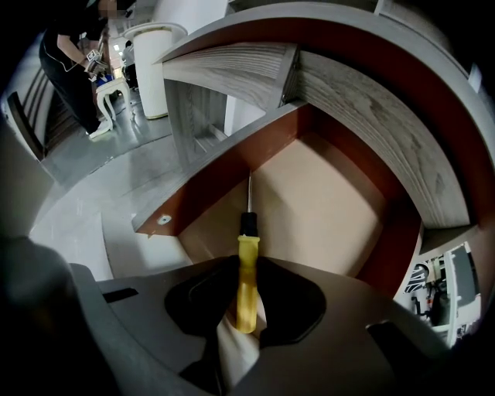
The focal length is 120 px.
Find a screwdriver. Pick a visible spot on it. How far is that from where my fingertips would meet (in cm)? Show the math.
Where the fingertips would meet: at (241, 253), depth ≈ 10.7 cm
Screwdriver: at (248, 240), depth ≈ 10.2 cm
Ahead = object depth − fingertip depth = 10.2 − 10.7 = -0.5 cm
Right of the fingertips ≈ 0.7 cm
Down from the fingertips ≈ -1.5 cm
Total distance = √(ahead² + right² + down²) = √((-0.5)² + 0.7² + (-1.5)²) = 1.7 cm
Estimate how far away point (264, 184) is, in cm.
12.9
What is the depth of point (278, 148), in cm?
13.0
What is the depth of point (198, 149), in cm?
70.9
